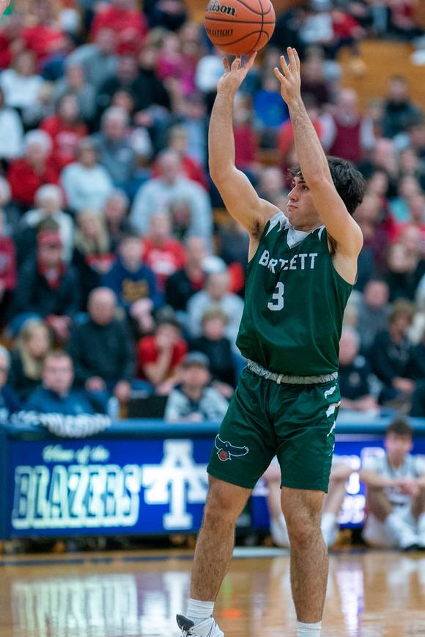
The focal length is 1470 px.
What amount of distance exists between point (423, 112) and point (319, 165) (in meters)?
17.7

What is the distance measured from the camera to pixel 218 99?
6.34 m

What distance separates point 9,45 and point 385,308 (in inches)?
219

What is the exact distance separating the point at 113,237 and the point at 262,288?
9.95m

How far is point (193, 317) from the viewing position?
15618 mm

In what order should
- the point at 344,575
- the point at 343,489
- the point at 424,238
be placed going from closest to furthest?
the point at 344,575 → the point at 343,489 → the point at 424,238

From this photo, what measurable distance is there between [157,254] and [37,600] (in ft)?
24.0

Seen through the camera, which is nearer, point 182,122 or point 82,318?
point 82,318

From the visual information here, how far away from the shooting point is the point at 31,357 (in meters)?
13.5

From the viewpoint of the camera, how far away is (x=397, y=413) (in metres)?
14.5

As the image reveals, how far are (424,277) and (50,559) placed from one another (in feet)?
23.8

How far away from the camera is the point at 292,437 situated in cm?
604

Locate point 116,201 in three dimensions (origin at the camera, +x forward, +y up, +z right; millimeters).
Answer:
(15838, 1262, -1032)

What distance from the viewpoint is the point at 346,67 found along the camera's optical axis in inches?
927

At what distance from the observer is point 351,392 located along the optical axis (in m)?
15.3

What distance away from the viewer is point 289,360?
6.04 metres

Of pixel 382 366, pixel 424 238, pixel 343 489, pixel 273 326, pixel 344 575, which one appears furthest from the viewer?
pixel 424 238

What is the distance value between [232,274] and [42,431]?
5130 mm

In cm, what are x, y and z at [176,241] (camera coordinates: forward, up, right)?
(1658, 86, -41)

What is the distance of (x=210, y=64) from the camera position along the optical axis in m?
20.1

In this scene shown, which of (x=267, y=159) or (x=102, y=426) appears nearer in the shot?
(x=102, y=426)

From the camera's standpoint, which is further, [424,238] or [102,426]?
[424,238]

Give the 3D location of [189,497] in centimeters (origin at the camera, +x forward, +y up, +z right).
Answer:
(1289, -157, -20)
